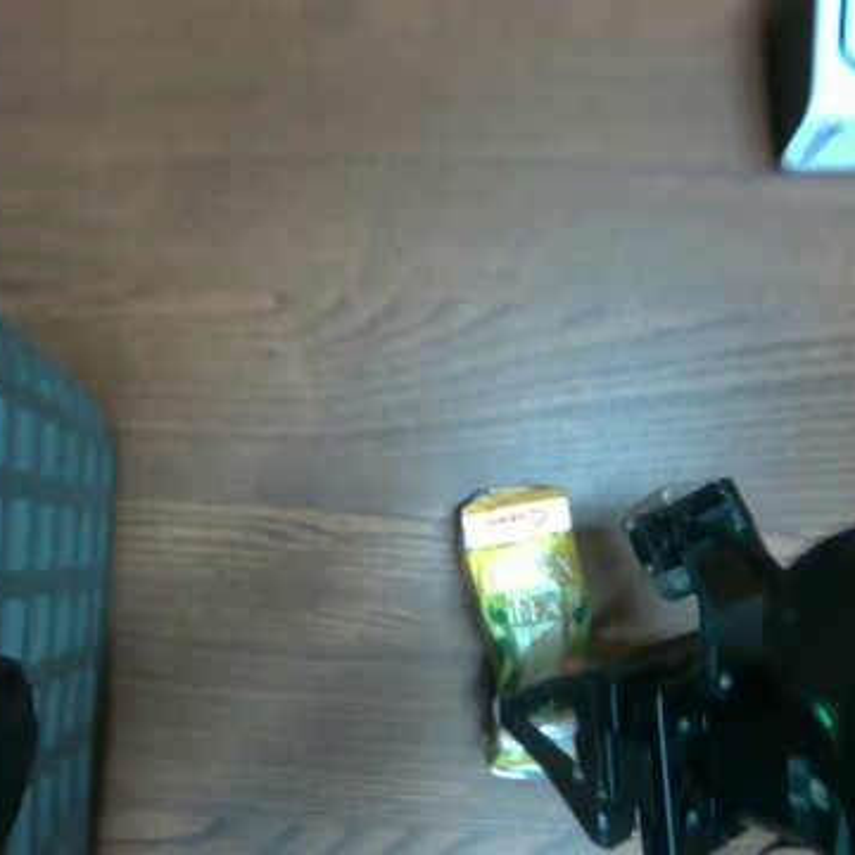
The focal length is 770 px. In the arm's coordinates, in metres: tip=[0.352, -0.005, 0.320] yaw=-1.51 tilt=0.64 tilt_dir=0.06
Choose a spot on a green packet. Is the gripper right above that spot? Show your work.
Green packet: pixel (523, 568)
Going straight down, the gripper lands at: (416, 606)
Offset right in the picture: about 0.051 m
Offset up in the picture: about 0.020 m
Picture right, in the arm's axes = (cos(yaw), sin(yaw)) = (cos(-1.51), sin(-1.51)) = (0.061, -0.998)
Picture up, in the arm's axes = (-sin(yaw), cos(yaw)) = (0.998, 0.061)
Move = offset right * picture right + offset up * picture up = 0.051 * (0.061, -0.998) + 0.020 * (0.998, 0.061) = (0.023, -0.050) m
Target = tip + move = (0.352, -0.005) + (0.023, -0.050) = (0.375, -0.055) m
Length of the move = sqrt(0.023^2 + (-0.050)^2) = 0.055 m
Lined up (within 0.02 m)? 0.055 >= 0.02, so no
